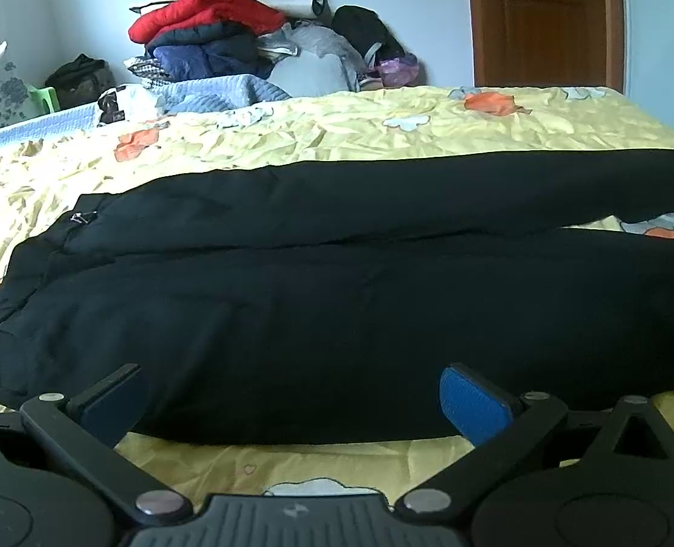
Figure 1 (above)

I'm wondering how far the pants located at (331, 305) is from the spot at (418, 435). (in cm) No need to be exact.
It comes to 11 cm.

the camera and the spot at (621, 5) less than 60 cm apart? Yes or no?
no

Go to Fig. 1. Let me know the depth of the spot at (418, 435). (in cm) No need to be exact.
Close to 22 cm.

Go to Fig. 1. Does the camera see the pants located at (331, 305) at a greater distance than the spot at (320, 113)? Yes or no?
no

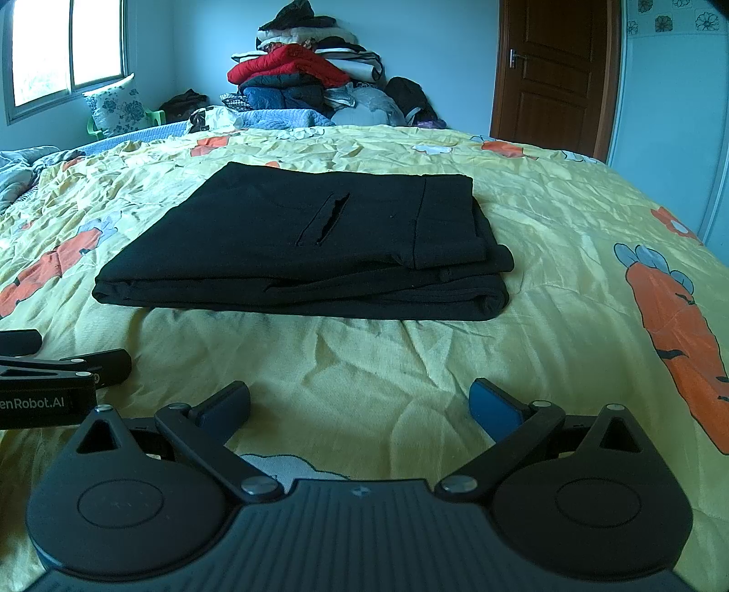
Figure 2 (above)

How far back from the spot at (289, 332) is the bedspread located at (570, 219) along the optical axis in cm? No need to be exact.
The bedspread located at (570, 219) is 12 cm farther back.

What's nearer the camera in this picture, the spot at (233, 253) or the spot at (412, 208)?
The spot at (233, 253) sits closer.

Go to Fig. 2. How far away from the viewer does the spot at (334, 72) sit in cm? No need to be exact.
Roughly 165 cm from the viewpoint.

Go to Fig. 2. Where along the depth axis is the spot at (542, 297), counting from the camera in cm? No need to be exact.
Somewhere near 20 cm.

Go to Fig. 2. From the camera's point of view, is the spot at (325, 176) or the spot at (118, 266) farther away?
The spot at (325, 176) lies farther out.

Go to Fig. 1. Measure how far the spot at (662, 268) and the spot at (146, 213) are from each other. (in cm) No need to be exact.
I'd say 48 cm.

